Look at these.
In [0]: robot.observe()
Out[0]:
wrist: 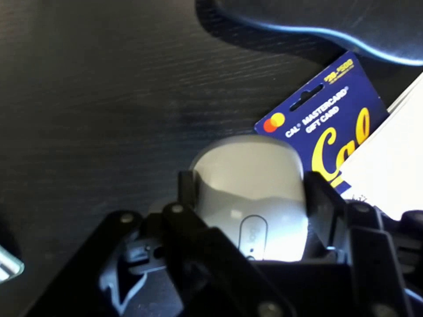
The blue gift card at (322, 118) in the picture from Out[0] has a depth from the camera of 10.5 inches.
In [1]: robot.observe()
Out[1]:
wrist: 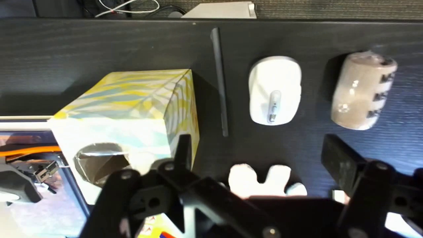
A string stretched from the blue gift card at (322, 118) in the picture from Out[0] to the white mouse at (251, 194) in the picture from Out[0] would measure 5.5 inches.
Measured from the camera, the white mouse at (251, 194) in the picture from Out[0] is 6.1 inches away.
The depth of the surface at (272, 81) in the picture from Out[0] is 10.1 inches.
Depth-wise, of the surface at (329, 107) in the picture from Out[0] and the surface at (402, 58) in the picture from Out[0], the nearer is the surface at (402, 58) in the picture from Out[0].
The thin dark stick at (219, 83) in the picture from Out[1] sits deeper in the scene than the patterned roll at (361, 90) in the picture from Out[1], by 2.1 inches.
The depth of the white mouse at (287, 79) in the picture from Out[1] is 10.8 inches.
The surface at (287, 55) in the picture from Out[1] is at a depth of 11.5 inches.
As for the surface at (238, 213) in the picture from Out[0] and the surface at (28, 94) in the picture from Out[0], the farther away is the surface at (28, 94) in the picture from Out[0].
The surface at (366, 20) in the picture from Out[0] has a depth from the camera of 8.1 inches.
